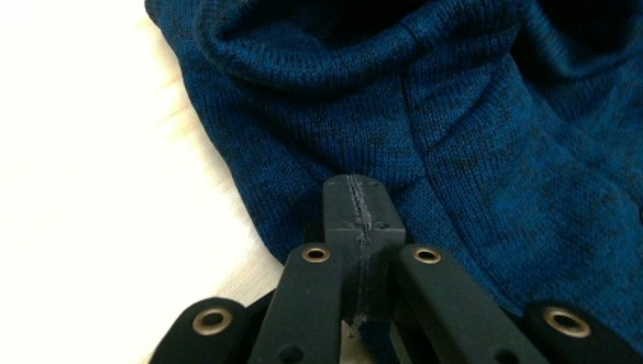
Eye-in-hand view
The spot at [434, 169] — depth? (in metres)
Roughly 0.103 m.
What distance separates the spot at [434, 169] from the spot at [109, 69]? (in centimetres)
Roughly 13.8 cm.
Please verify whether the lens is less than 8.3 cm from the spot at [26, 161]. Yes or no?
No.
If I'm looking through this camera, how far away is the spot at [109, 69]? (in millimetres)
Roughly 140 mm.
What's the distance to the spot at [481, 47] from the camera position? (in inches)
Roughly 4.0 in.
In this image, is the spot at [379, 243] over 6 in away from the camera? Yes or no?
No.
